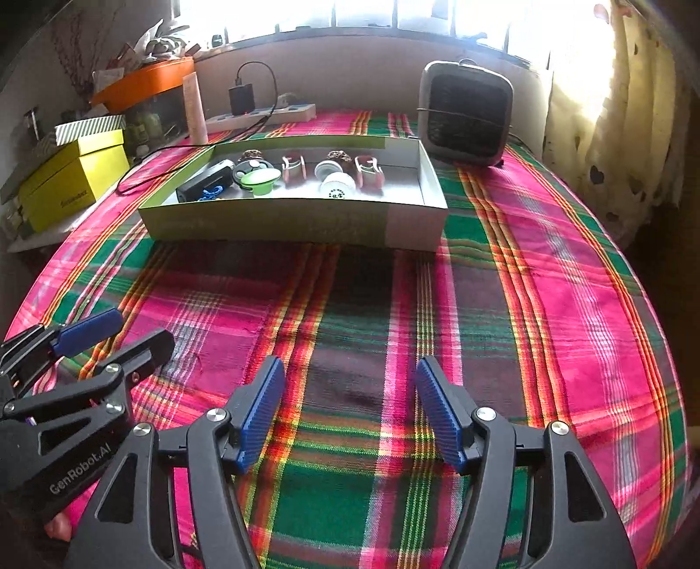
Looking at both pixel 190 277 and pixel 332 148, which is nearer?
pixel 190 277

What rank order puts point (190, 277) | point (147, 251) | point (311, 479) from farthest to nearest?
1. point (147, 251)
2. point (190, 277)
3. point (311, 479)

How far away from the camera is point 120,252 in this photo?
7.44 inches

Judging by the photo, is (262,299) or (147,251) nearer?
(262,299)

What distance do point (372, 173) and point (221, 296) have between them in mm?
165

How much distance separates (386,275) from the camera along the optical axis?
6.44 inches

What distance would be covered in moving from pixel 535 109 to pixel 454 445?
771mm

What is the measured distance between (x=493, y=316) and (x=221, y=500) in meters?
0.156

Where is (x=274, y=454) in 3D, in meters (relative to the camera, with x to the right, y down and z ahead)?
(-0.031, 0.068, 0.097)

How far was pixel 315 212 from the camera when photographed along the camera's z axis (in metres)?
0.161

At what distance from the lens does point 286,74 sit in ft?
1.539

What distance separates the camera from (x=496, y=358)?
0.409ft

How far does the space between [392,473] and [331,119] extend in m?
0.530

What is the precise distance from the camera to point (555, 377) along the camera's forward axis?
113 millimetres

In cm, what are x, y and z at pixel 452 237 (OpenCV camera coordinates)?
(7.9, -4.2, 18.9)

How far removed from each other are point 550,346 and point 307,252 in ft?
0.553

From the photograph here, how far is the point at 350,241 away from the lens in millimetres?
176

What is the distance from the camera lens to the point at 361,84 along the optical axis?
1.585ft

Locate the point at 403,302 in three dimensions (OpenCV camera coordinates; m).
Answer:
(0.031, 0.005, 0.150)

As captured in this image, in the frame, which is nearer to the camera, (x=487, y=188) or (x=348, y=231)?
(x=348, y=231)

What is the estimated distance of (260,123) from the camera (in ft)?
1.301

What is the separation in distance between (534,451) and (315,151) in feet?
0.994

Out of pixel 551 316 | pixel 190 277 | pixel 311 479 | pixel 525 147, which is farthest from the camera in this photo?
pixel 525 147
